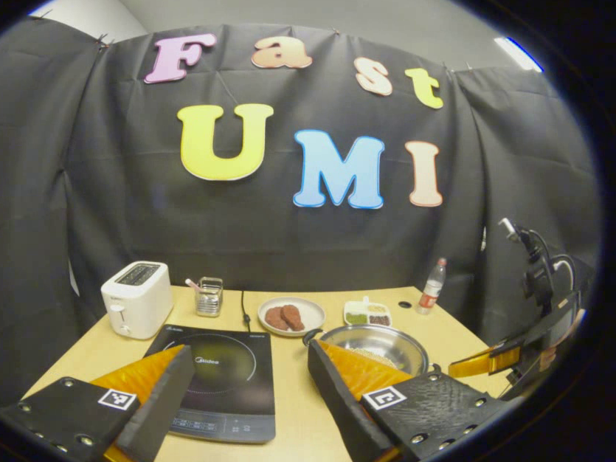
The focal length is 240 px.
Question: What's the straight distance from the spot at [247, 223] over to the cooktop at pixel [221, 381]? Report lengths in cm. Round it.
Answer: Around 62cm, point to point.

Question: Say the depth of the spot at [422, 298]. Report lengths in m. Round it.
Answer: It's 0.81m away.

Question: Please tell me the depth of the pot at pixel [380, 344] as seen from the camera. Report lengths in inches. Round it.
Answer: That's 23in.

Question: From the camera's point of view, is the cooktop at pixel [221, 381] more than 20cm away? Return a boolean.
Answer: True

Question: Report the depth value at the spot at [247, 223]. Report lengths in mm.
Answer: It's about 846mm away.

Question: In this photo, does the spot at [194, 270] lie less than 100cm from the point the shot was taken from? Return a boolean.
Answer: True

